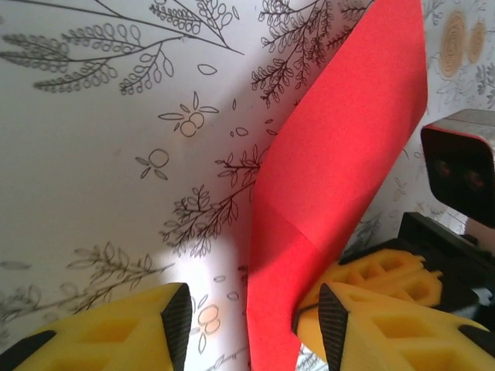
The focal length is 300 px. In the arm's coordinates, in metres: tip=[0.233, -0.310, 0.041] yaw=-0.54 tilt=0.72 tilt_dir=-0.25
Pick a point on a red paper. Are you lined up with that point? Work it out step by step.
Red paper: pixel (330, 158)
Spot straight below the gripper: (214, 266)
Gap right in the image ≈ 0.048 m
Gap up in the image ≈ 0.036 m
Image right, in the arm's axes = (cos(yaw), sin(yaw)) = (cos(-0.54), sin(-0.54)) = (0.858, -0.514)
Image up, in the arm's axes = (-sin(yaw), cos(yaw)) = (0.514, 0.858)
Move = gap right × image right + gap up × image up = 0.048 × (0.858, -0.514) + 0.036 × (0.514, 0.858) = (0.060, 0.006) m
New position = tip + move = (0.233, -0.310) + (0.060, 0.006) = (0.293, -0.304) m
Distance to move = √(0.060² + 0.006²) = 0.060 m
Lined up (within 0.02 m)? 0.060 ≥ 0.02, so no
